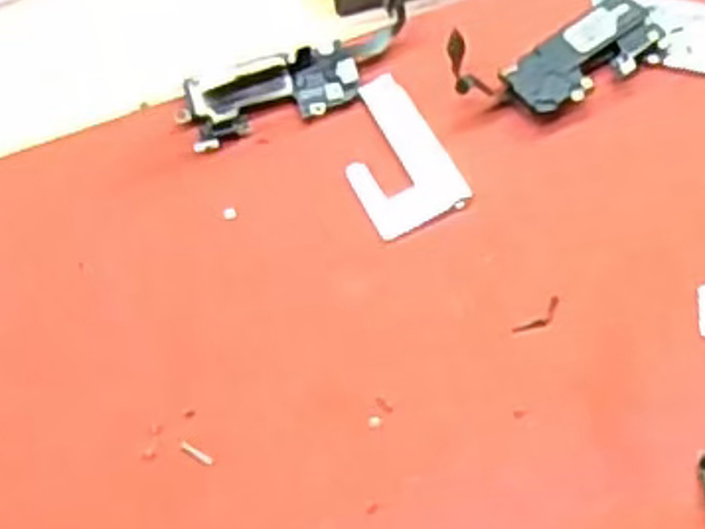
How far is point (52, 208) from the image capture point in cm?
25.7

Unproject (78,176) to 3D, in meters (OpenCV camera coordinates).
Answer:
(-0.060, -0.019, 0.259)

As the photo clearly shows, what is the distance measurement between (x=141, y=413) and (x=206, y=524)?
2.6cm

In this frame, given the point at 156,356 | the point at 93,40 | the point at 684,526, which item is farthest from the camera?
the point at 93,40

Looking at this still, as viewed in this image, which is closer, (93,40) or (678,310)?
(678,310)

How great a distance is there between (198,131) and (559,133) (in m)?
0.080

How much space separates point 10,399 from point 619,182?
0.441 ft

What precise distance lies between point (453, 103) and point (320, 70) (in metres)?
0.031

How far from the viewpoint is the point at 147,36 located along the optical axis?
0.286m

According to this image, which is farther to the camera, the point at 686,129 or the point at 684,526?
the point at 686,129

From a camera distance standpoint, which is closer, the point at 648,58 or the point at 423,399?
the point at 423,399

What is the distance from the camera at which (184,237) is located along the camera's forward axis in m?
0.251

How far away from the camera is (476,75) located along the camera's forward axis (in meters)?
0.258

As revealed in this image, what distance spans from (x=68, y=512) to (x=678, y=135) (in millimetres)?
150

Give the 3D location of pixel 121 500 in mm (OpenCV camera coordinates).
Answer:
(-45, 46, 228)

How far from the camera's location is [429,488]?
225 mm

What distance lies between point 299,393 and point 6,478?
0.059m

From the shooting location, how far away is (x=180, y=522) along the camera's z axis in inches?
8.86

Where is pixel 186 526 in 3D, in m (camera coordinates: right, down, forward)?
(-0.032, 0.050, 0.224)

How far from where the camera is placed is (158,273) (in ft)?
0.813

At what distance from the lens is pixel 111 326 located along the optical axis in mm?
243

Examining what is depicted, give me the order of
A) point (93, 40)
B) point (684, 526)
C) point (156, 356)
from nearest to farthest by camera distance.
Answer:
point (684, 526) → point (156, 356) → point (93, 40)

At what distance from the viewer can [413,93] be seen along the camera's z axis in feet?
0.852
